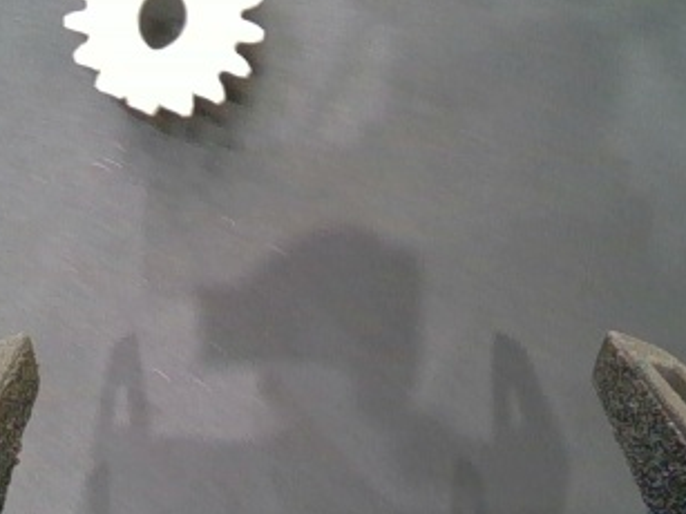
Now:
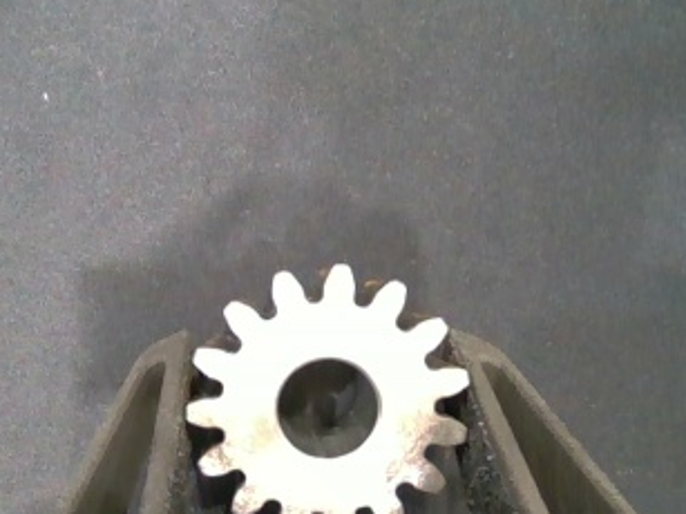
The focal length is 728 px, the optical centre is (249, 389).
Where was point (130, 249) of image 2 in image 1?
out of view
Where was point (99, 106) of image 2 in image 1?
out of view
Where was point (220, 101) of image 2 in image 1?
out of view
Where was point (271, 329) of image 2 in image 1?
out of view
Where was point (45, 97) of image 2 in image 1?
out of view
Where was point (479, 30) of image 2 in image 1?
out of view
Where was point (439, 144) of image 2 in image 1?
out of view
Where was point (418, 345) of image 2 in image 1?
out of view
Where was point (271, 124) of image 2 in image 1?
out of view
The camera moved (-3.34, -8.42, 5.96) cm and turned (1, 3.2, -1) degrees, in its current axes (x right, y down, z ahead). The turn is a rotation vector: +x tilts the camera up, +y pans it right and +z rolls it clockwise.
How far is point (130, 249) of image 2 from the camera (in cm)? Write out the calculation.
Same point in image 1: out of view, so can't triangulate
Estimated depth ≈ 13.0 cm
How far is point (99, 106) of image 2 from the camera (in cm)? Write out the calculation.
Same point in image 1: out of view, so can't triangulate
Estimated depth ≈ 12.7 cm
